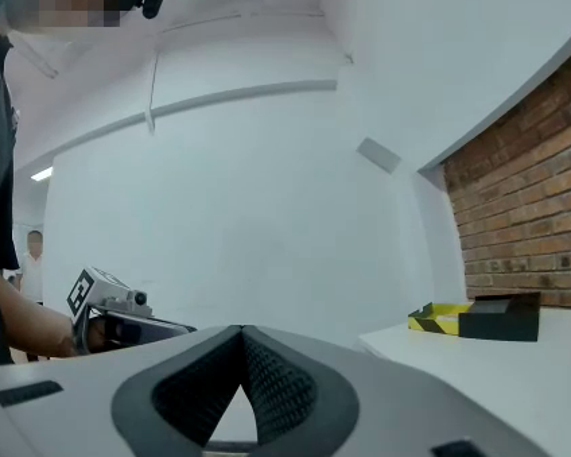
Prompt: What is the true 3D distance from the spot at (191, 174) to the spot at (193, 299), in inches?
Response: 27.0in

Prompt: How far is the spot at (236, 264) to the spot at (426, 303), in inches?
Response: 38.1in

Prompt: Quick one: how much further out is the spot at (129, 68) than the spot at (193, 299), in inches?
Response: 10.5in

